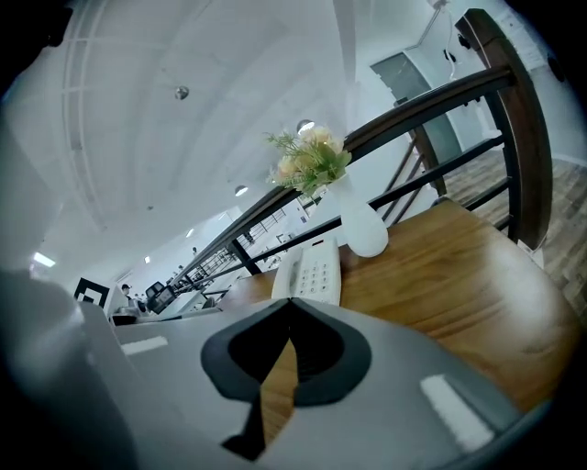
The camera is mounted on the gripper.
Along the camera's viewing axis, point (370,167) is 165 centimetres out.
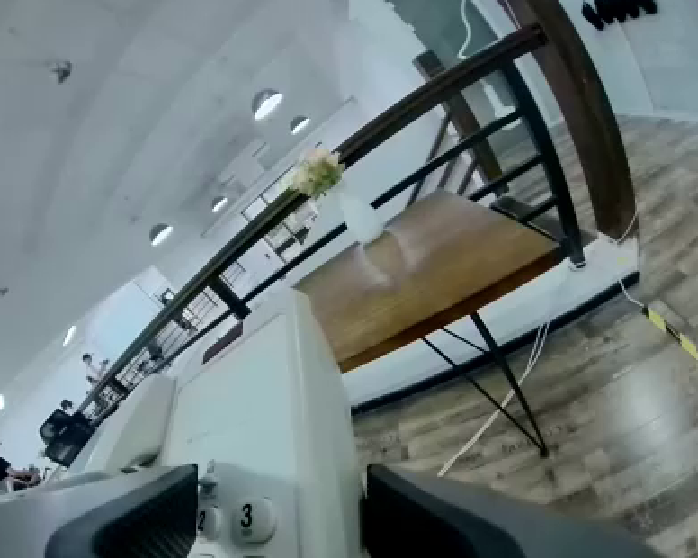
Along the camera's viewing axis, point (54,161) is 230 centimetres out.
